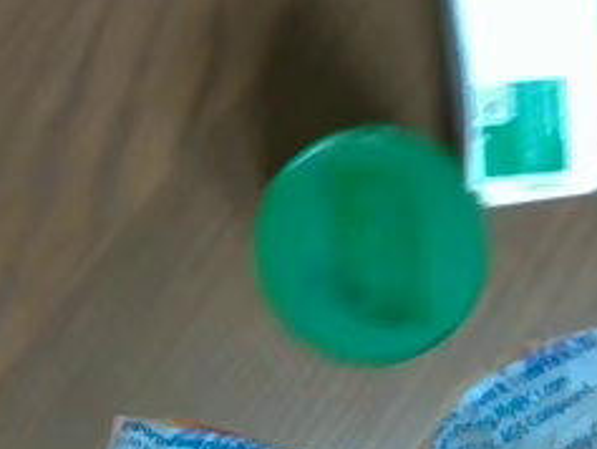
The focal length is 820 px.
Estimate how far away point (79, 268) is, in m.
0.306
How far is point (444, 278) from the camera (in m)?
0.228
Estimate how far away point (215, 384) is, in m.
0.312
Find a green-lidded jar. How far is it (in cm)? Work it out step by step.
Pixel: (371, 223)
Edge pixels: (314, 147), (427, 350)
Size in the image = √((427 - 314)² + (350 - 147)²) = 232 px
True size ≈ 6.4 cm
Depth = focal length × true size / size in the image = 820 × 6.4 / 232 = 22.6 cm
